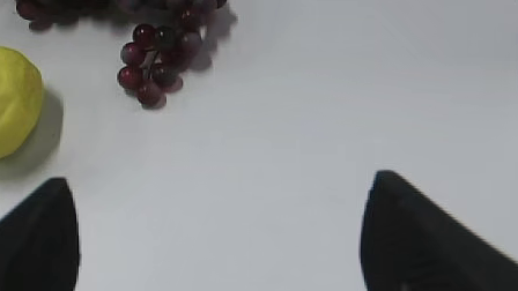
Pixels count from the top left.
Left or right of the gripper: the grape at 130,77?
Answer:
left
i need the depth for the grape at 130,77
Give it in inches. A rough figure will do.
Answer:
16
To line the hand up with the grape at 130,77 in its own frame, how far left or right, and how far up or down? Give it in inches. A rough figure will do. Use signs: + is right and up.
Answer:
[-2, -3]
